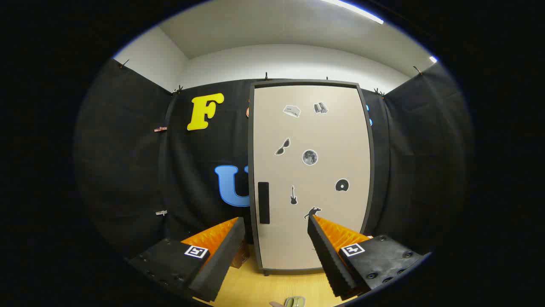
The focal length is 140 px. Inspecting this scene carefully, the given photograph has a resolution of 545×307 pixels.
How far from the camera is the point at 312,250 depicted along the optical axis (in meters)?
0.36

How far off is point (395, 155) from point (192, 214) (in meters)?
1.62

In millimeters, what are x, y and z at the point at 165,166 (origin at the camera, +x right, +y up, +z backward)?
(-786, -60, -763)

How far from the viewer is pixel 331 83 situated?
357 mm

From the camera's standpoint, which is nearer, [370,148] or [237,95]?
[370,148]

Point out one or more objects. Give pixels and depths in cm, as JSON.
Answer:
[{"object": "black vertical handle", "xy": [263, 202], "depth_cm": 36.7}, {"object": "tall beige cabinet", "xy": [313, 179], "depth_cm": 35.4}]

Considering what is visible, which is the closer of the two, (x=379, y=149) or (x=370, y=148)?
(x=370, y=148)

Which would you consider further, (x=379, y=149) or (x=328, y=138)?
(x=379, y=149)

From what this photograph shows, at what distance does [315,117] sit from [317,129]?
4.2 cm

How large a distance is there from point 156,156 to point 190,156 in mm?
297

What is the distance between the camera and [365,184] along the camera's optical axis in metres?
0.33

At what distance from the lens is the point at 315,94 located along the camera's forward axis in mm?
363

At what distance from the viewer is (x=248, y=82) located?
2.762ft

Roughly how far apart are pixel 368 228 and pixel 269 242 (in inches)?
40.82

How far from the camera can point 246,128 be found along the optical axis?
83.7 centimetres

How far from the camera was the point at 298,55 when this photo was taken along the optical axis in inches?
35.13

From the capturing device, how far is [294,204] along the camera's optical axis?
0.36 metres

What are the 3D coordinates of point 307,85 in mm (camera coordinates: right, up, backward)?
(98, 263, -369)
